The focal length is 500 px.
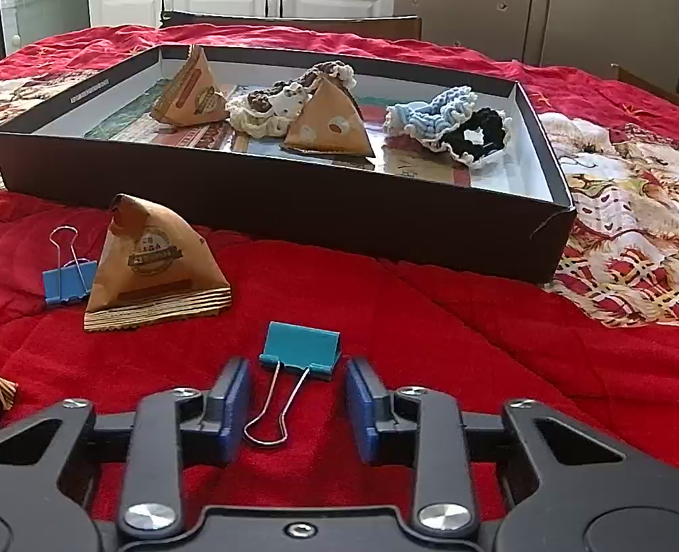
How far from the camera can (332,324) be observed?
194mm

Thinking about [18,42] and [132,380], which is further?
[18,42]

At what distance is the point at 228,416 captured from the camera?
9.8cm

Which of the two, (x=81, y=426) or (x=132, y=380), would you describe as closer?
(x=81, y=426)

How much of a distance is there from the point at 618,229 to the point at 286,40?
45.9 cm

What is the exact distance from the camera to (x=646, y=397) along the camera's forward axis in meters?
0.164

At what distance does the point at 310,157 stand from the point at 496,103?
17.5cm

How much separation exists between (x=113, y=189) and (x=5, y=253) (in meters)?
0.068

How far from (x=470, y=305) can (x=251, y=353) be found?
9.2 centimetres

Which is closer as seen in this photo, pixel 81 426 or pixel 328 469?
pixel 81 426

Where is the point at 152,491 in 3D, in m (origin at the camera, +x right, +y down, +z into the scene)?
(-0.025, 0.030, 0.060)

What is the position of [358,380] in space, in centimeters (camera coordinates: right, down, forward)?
(0.5, 2.5, 12.1)

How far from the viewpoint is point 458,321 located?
0.655ft

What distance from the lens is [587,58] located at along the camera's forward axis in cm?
122.6

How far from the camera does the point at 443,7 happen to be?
49.21 inches

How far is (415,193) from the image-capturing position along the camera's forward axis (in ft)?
0.681

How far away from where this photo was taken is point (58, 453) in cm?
6.6
